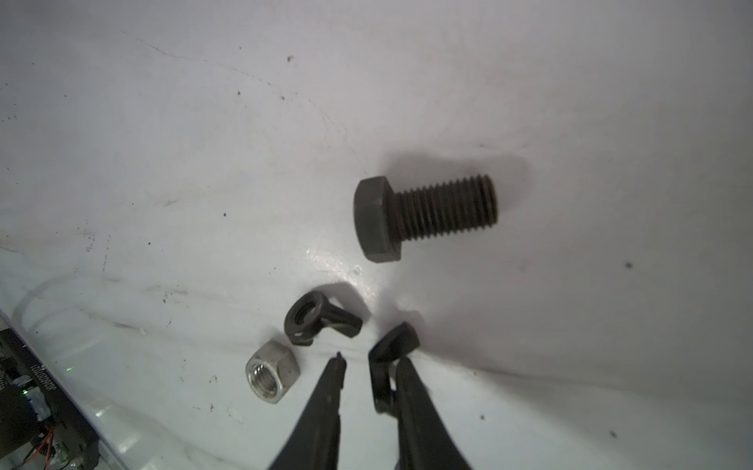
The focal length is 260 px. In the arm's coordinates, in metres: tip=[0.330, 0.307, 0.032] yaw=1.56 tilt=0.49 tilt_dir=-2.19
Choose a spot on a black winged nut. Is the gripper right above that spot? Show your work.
Black winged nut: pixel (395, 340)
Where the gripper would land: (373, 356)
Offset right in the image ≈ 0.008 m
Offset up in the image ≈ 0.007 m
Image right, in the arm's axes = (cos(yaw), sin(yaw)) = (cos(1.56), sin(1.56)) = (0.011, 1.000)
Image up, in the arm's axes = (-sin(yaw), cos(yaw)) = (-1.000, 0.011)
Move = offset right × image right + offset up × image up = 0.008 × (0.011, 1.000) + 0.007 × (-1.000, 0.011) = (-0.007, 0.008) m
New position = tip + move = (0.330, 0.307) + (-0.007, 0.008) = (0.323, 0.315) m
Distance to move = √((-0.007)² + 0.008²) = 0.011 m
Lined up (within 0.02 m)? 0.011 < 0.02, so yes
